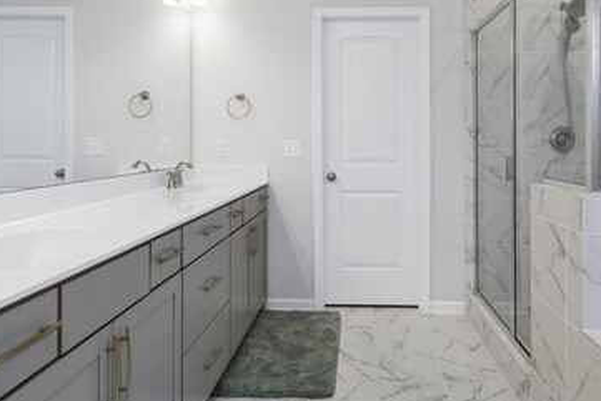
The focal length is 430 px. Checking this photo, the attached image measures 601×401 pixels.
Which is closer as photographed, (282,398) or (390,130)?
(282,398)

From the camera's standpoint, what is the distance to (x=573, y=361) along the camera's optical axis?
1.33 metres

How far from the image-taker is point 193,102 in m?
3.00

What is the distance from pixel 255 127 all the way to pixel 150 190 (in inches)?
29.6

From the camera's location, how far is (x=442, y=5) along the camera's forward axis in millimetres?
2588

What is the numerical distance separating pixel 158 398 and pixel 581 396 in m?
1.31

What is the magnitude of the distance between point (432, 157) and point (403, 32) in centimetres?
86

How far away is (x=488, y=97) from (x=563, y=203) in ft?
4.21

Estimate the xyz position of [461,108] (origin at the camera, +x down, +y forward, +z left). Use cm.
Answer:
(-60, 264, -107)

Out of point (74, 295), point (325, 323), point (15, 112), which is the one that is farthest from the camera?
point (325, 323)

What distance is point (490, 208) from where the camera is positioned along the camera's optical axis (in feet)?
8.06

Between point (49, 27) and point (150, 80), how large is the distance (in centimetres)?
76

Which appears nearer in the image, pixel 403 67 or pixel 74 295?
pixel 74 295

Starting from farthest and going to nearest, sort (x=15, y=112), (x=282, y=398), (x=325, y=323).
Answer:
(x=325, y=323)
(x=282, y=398)
(x=15, y=112)

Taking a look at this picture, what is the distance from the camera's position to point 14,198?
1709 millimetres

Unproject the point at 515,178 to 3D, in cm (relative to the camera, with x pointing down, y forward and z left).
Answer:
(-11, 206, -112)

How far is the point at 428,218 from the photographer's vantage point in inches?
108

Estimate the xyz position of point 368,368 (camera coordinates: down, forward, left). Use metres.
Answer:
(0.82, 2.20, -0.36)

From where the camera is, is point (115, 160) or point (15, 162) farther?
point (115, 160)

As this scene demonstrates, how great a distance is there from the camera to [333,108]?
113 inches

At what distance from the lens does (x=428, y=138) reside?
2.69 meters

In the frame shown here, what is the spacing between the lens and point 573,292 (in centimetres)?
130

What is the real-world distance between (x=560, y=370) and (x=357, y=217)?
1.67m
